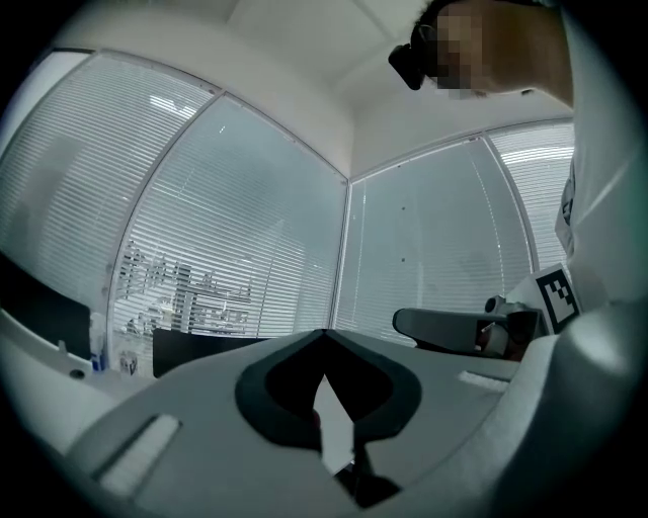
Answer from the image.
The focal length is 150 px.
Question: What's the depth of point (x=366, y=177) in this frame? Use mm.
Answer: 1174 millimeters

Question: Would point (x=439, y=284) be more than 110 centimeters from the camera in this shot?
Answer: No

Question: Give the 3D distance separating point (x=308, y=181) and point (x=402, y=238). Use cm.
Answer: 70.1 centimeters

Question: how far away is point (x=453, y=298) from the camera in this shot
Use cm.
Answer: 59.0 centimeters

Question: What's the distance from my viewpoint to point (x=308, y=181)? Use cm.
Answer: 95.2 centimeters

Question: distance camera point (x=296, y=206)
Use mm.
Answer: 882 millimeters

